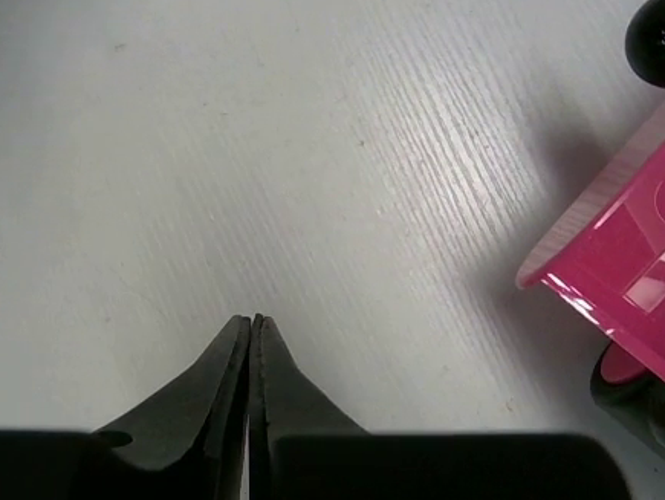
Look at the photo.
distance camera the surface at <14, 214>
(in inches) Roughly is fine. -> Approximately 12 in.
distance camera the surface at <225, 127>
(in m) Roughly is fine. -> Approximately 0.30 m.
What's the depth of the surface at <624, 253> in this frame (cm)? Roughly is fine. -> Approximately 19 cm.
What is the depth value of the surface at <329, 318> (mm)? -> Approximately 292 mm.
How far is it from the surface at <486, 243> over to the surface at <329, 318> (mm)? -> Approximately 82 mm.
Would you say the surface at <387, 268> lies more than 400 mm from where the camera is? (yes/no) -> No.
